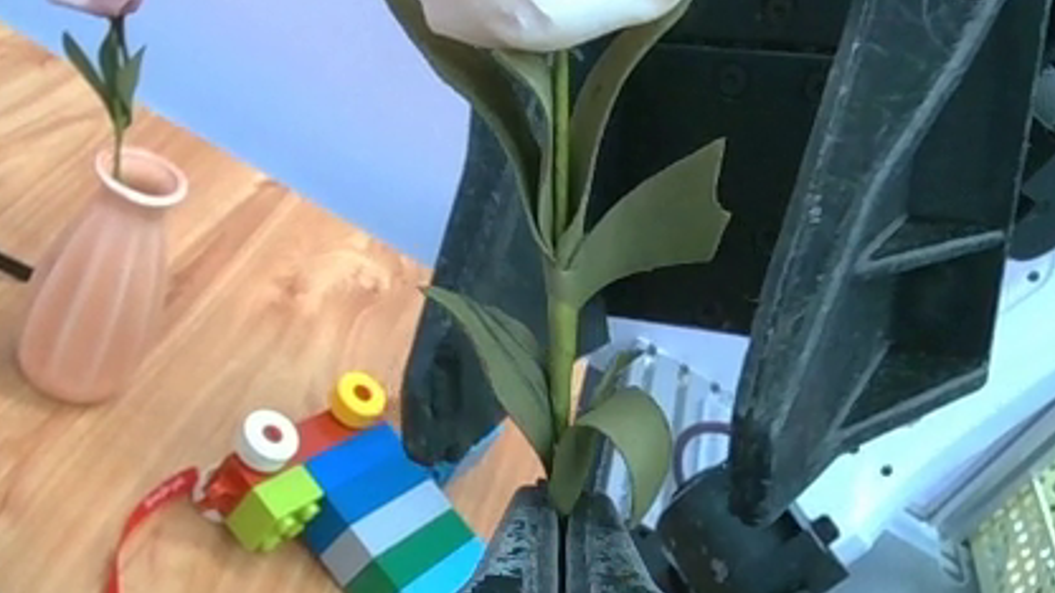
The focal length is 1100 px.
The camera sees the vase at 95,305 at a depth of 49 cm.
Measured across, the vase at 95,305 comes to 5 cm.
